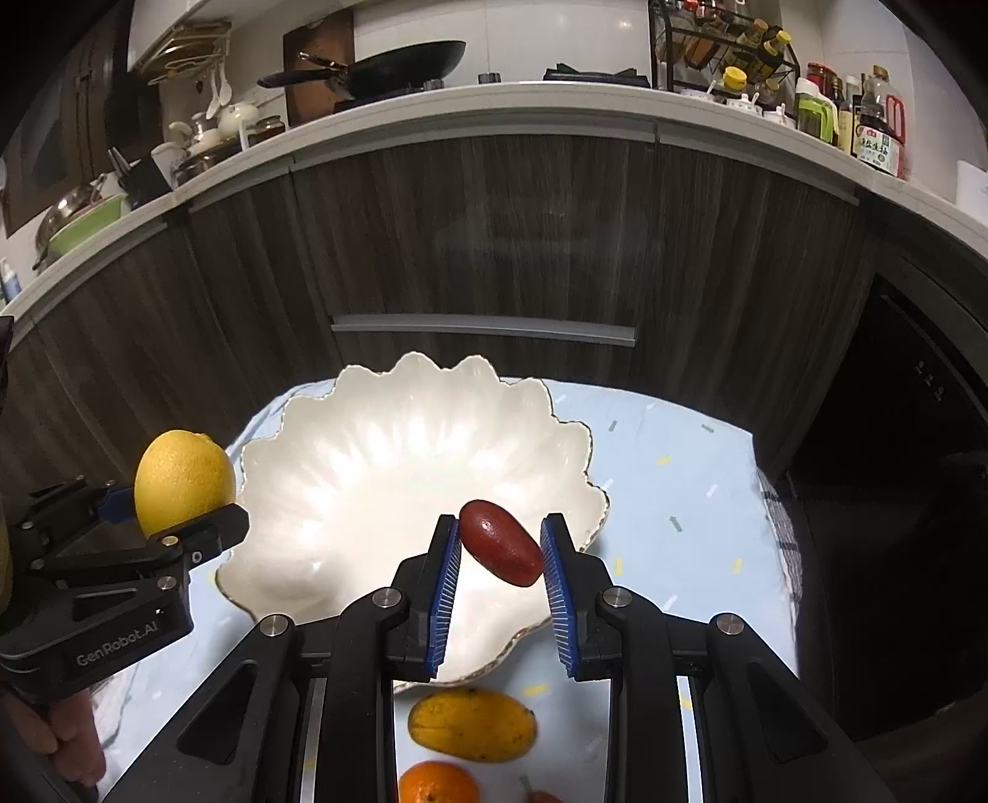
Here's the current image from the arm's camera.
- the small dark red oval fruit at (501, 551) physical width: 0.018 metres
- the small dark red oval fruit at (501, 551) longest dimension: 0.033 metres
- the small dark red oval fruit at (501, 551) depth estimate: 0.108 metres
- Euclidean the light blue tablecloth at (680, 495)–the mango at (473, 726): 0.242 metres
